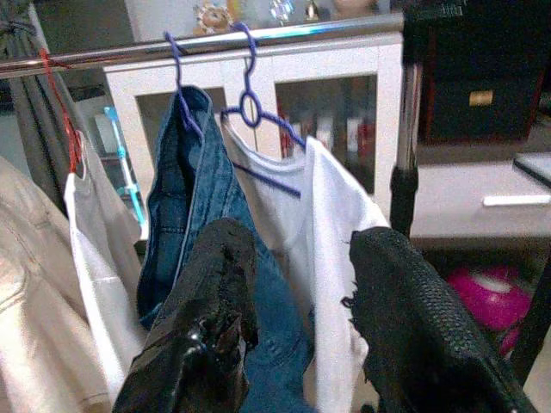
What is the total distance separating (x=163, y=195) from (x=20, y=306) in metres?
0.205

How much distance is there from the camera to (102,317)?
320 millimetres

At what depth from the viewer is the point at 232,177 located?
0.313 metres

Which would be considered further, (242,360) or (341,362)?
(341,362)

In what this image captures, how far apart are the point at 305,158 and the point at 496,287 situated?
89.7 cm

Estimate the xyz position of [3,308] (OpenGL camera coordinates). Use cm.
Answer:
(-30.0, -11.7, -38.2)

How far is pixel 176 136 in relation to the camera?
0.400 m

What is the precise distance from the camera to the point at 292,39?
0.348m

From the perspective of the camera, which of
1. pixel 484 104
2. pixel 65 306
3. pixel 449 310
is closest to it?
pixel 449 310

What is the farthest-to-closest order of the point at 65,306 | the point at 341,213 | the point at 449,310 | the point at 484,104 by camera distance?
the point at 484,104, the point at 65,306, the point at 341,213, the point at 449,310

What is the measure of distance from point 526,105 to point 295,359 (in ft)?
2.734

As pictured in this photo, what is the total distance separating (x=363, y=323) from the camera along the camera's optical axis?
0.092 metres

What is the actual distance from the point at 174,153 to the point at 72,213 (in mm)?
125

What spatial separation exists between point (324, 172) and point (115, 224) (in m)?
0.360

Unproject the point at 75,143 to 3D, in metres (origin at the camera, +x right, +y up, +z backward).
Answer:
(-0.258, 0.076, -0.444)

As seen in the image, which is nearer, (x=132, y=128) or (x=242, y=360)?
(x=242, y=360)

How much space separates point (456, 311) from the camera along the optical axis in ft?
0.205

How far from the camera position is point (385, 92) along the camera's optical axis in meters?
0.792

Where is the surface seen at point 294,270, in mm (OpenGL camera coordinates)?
(21, -78, -398)

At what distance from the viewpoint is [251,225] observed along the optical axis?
0.317 metres

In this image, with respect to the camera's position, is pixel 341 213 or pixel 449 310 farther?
pixel 341 213

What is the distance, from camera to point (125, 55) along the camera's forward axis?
1.186ft
